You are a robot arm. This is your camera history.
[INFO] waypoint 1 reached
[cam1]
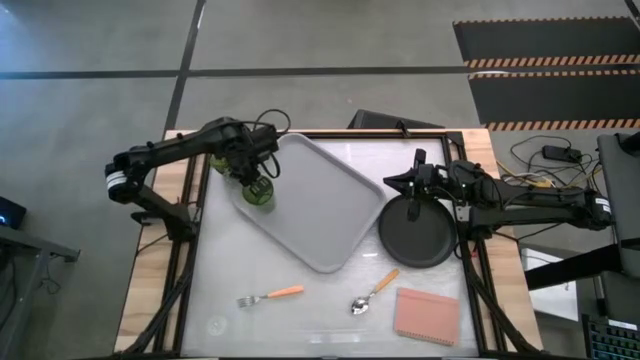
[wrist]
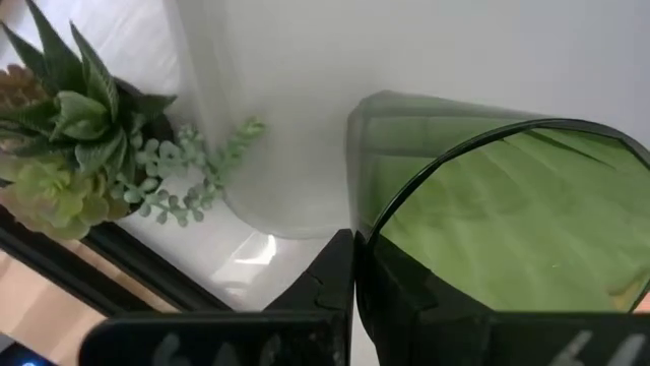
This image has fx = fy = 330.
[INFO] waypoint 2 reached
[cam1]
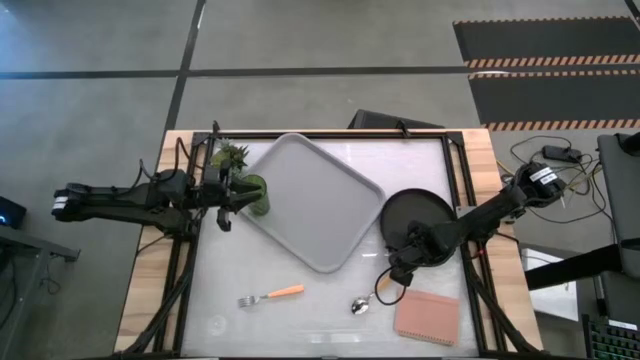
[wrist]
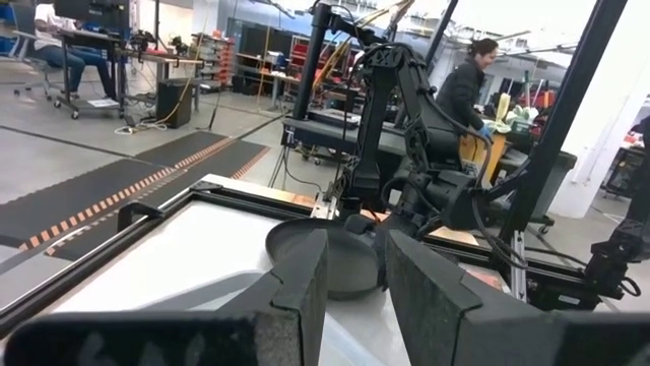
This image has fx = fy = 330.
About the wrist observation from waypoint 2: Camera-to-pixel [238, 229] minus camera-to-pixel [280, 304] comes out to 734 mm.
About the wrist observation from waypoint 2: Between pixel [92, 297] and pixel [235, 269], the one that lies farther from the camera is pixel [235, 269].
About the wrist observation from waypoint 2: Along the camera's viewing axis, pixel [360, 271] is 693 mm out.
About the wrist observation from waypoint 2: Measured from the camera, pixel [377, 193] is 722 mm away.
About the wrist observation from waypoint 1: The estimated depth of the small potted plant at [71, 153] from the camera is 175 mm.
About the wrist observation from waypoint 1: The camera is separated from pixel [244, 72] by 248 mm.
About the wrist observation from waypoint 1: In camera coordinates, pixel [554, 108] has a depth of 251 mm.
